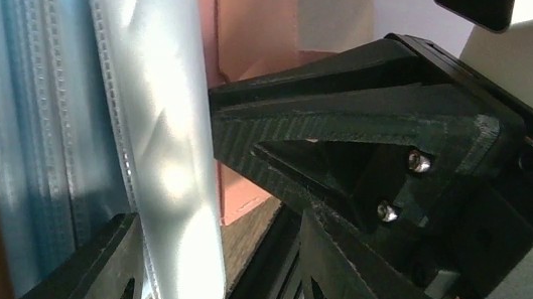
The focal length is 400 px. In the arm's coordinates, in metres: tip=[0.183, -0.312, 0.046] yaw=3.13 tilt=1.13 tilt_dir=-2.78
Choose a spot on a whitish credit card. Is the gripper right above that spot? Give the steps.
Whitish credit card: at (157, 129)
Spot straight below the gripper: (184, 227)
Gap right in the image ≈ -0.008 m
Gap up in the image ≈ 0.027 m
Image right, in the arm's axes = (cos(yaw), sin(yaw)) = (cos(3.13), sin(3.13)) = (-1.000, 0.012)
Image up, in the arm's axes = (-sin(yaw), cos(yaw)) = (-0.012, -1.000)
Move = gap right × image right + gap up × image up = -0.008 × (-1.000, 0.012) + 0.027 × (-0.012, -1.000) = (0.008, -0.027) m
Target = tip + move = (0.183, -0.312) + (0.008, -0.027) = (0.191, -0.339) m
Length of the move = √(0.008² + (-0.027)²) = 0.028 m
Lined up (within 0.02 m)? 0.028 ≥ 0.02, so no
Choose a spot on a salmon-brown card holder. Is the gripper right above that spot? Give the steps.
Salmon-brown card holder: at (256, 7)
Spot straight below the gripper: (184, 227)
Gap right in the image ≈ 0.074 m
Gap up in the image ≈ 0.063 m
Image right, in the arm's axes = (cos(yaw), sin(yaw)) = (cos(3.13), sin(3.13)) = (-1.000, 0.012)
Image up, in the arm's axes = (-sin(yaw), cos(yaw)) = (-0.012, -1.000)
Move = gap right × image right + gap up × image up = 0.074 × (-1.000, 0.012) + 0.063 × (-0.012, -1.000) = (-0.075, -0.062) m
Target = tip + move = (0.183, -0.312) + (-0.075, -0.062) = (0.108, -0.374) m
Length of the move = √((-0.075)² + (-0.062)²) = 0.097 m
Lined up (within 0.02 m)? 0.097 ≥ 0.02, so no
